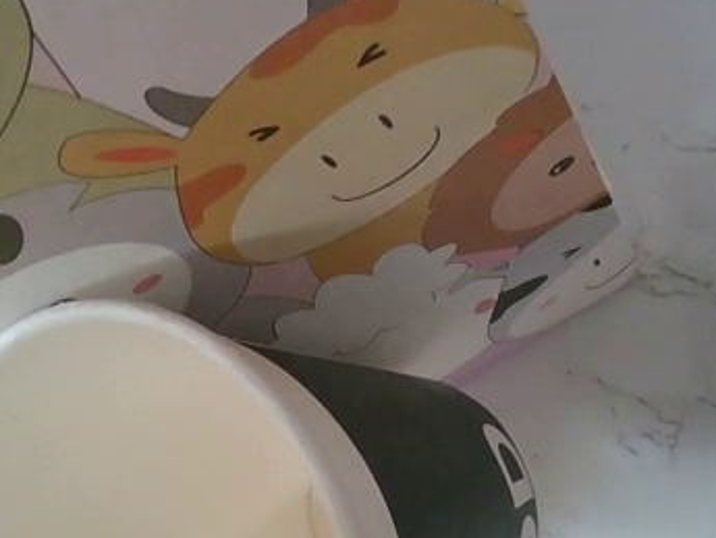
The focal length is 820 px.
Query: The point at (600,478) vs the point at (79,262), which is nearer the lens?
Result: point at (79,262)
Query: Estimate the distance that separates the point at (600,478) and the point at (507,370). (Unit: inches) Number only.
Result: 1.6
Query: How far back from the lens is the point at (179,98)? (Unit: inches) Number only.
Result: 4.0
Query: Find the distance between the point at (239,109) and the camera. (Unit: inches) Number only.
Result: 4.2
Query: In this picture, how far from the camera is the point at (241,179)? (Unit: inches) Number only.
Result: 4.6
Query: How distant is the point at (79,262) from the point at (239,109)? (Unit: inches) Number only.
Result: 1.2
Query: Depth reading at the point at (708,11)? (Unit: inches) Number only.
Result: 9.5
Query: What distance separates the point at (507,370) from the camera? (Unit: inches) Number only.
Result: 9.4
